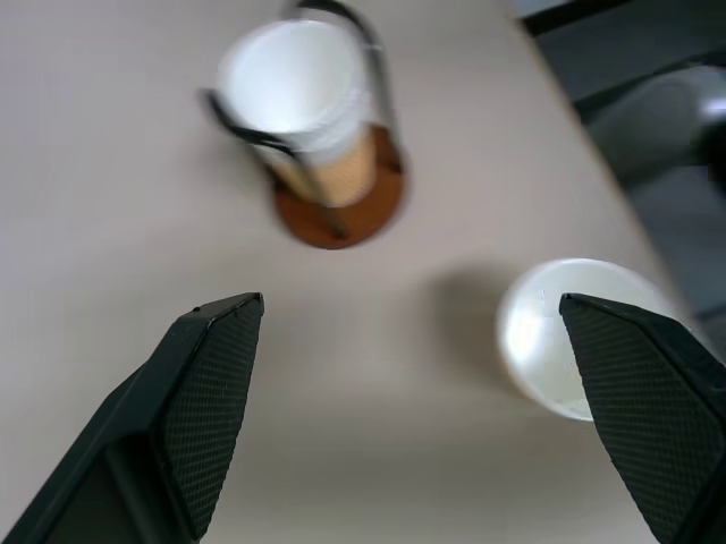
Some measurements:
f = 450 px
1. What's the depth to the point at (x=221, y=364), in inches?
3.1 in
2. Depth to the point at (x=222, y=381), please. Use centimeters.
7.8 cm
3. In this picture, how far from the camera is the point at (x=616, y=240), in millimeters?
304 mm
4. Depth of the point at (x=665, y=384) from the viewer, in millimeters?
69 mm
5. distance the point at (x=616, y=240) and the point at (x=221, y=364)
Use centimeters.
30.3 cm
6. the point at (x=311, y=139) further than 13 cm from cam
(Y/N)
Y
